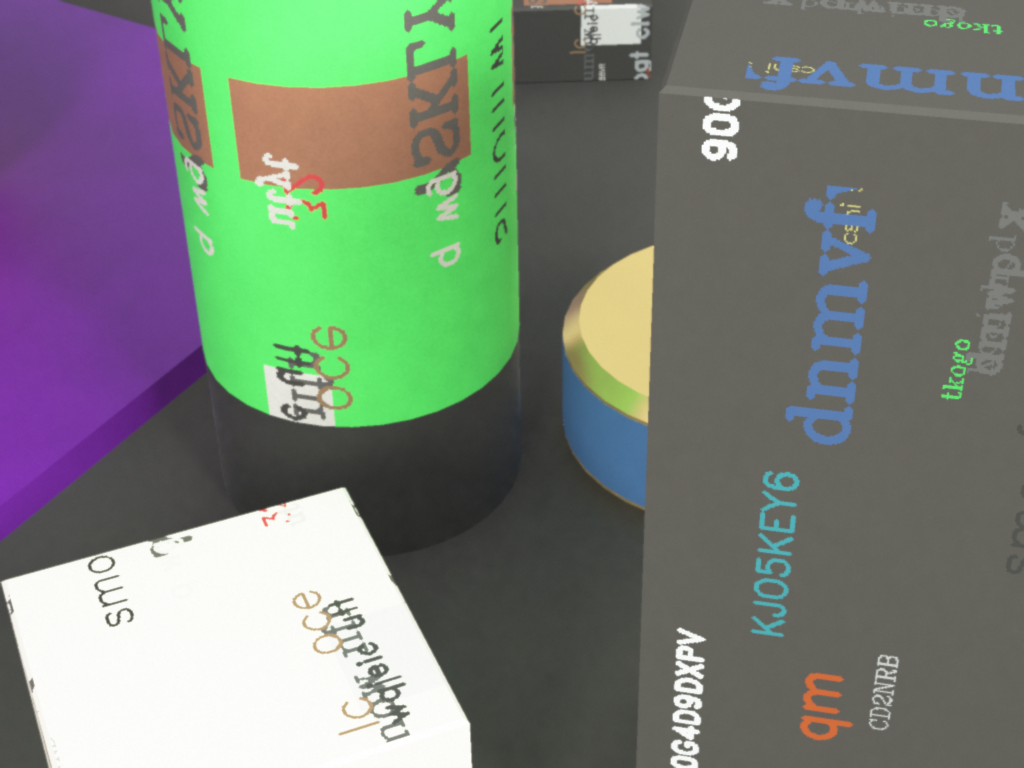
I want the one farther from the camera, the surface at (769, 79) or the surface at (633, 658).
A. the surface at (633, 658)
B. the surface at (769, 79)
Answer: A.
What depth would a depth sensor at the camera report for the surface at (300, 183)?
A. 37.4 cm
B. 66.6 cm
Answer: A.
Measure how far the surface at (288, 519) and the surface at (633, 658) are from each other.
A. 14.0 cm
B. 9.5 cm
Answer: B.
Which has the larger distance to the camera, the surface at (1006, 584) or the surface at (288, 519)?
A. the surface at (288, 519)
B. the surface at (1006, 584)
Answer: A.
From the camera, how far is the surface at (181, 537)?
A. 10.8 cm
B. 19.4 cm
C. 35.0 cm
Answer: C.
